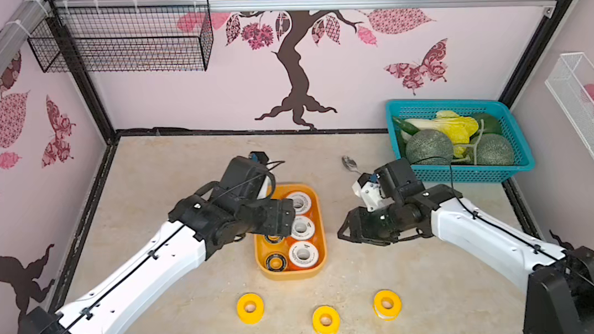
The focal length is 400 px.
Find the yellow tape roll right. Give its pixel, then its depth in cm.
(387, 303), 88.8 cm
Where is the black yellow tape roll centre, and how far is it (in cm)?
(277, 261), 94.4 cm
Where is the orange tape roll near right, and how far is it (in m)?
(302, 254), 0.929 m
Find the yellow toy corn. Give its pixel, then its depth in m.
(460, 130), 1.109 m
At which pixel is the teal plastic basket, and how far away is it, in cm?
(523, 161), 104.4 cm
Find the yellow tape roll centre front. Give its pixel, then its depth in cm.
(331, 330), 84.8 cm
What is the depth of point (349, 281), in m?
0.932
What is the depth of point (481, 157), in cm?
104.4
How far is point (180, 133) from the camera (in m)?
1.270
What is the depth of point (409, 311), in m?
0.885
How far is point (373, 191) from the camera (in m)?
0.832
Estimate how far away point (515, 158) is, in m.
1.067
